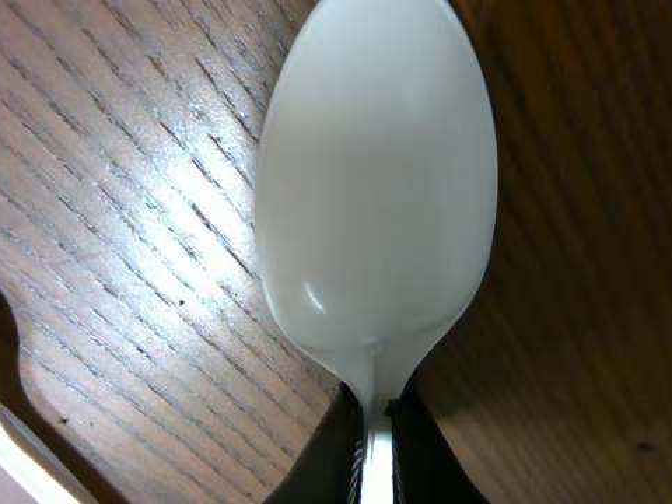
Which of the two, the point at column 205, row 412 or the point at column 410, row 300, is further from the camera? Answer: The point at column 205, row 412.
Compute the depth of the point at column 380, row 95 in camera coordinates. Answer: 0.06 m.
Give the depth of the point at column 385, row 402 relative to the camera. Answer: 0.08 m.
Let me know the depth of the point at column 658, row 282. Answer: 0.08 m.
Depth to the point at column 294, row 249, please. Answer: 0.07 m.
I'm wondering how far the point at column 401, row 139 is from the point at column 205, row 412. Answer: 0.07 m.
